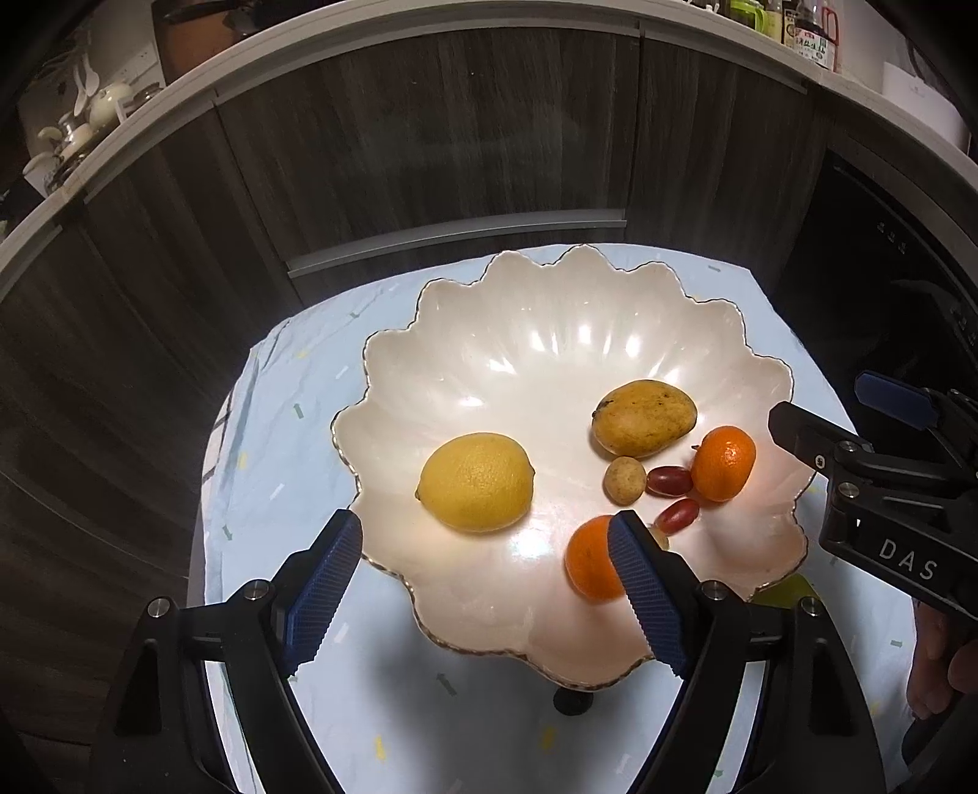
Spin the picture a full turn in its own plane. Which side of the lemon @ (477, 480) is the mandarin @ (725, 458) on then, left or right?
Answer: right
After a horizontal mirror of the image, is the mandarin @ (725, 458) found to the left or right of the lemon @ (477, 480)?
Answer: left
